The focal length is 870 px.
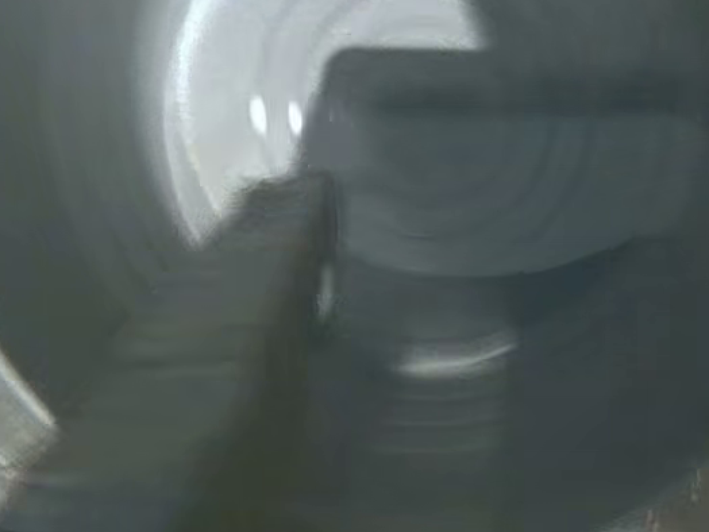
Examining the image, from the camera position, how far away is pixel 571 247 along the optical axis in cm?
15.9

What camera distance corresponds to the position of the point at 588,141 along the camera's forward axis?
0.15 m

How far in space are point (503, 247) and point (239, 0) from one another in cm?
6.5

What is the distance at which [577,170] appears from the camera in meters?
0.16

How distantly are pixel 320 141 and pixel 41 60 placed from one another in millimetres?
48

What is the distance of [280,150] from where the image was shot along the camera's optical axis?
6.51 inches

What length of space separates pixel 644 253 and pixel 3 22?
0.378ft

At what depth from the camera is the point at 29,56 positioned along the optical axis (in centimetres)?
15.8

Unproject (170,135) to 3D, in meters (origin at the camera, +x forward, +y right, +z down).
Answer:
(0.167, -0.032, -0.024)

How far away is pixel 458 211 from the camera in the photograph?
16.2cm

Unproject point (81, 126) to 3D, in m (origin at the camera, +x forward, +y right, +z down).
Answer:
(0.161, -0.045, -0.024)

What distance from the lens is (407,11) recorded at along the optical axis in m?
0.16

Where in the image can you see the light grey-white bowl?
(66, 182)

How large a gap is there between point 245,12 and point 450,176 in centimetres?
4.7

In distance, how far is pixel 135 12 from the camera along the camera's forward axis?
0.529 ft
